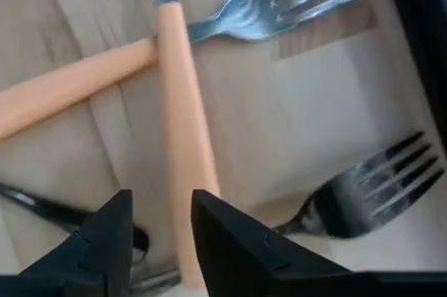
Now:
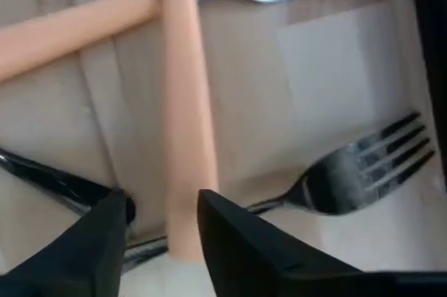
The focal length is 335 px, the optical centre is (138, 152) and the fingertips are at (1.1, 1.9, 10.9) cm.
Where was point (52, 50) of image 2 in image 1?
[64, 99]
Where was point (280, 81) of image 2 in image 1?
[278, 111]
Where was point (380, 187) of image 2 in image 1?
[391, 207]
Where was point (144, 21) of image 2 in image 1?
[144, 67]
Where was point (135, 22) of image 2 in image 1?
[137, 69]
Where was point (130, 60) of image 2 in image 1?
[135, 102]
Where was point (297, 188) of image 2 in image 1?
[305, 213]
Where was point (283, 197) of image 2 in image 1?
[292, 223]
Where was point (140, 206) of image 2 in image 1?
[153, 240]
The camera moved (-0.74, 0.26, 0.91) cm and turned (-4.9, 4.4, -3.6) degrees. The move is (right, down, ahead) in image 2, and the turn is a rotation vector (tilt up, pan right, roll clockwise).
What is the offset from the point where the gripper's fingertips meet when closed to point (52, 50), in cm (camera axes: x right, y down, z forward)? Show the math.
Match in image 1: (64, 99)
Lens distortion: small
Without the rotation = (64, 99) rotated by (4.9, -4.4, 3.6) degrees = (39, 62)
Disparity in x = 39 - 52 = -13 px
Pixels from centre = 39 - 138 = -99 px
Depth = (focal length * move right - pixels from centre * move ahead) / disparity = (335 * (-0.74) - (-99) * 0.91) / (-13) = (-247.9 - (-90.09)) / (-13) = -157.81 / (-13) = 12.1 cm
Right of the camera = (x - centre x) * depth / focal length = (52 - 138) * 12.1 / 335 = -3.1 cm
Down from the camera = (y - centre y) * depth / focal length = (50 - 152) * 12.1 / 335 = -3.7 cm
Offset = (right, down, depth) - fingertips = (-3.1, -3.7, 12.1) - (1.1, 1.9, 10.9) = (-4.2, -5.6, 1.2) cm
If I closed now, would that point be between the fingertips? no
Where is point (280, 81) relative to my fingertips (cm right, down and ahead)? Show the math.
Match in image 1: (278, 111)
Lens distortion: small
Without the rotation = (278, 111) rotated by (4.9, -4.4, 3.6) degrees = (253, 91)
Disparity in x = 253 - 280 = -27 px
Pixels from centre = 253 - 138 = 115 px
Depth = (focal length * move right - pixels from centre * move ahead) / disparity = (335 * (-0.74) - 115 * 0.91) / (-27) = (-247.9 - 104.65) / (-27) = -352.55 / (-27) = 13.1 cm
Right of the camera = (x - centre x) * depth / focal length = (280 - 138) * 13.1 / 335 = 5.6 cm
Down from the camera = (y - centre y) * depth / focal length = (81 - 152) * 13.1 / 335 = -2.8 cm
Offset = (right, down, depth) - fingertips = (5.6, -2.8, 13.1) - (1.1, 1.9, 10.9) = (4.5, -4.7, 2.2) cm
If I closed now, would that point be between the fingertips? no
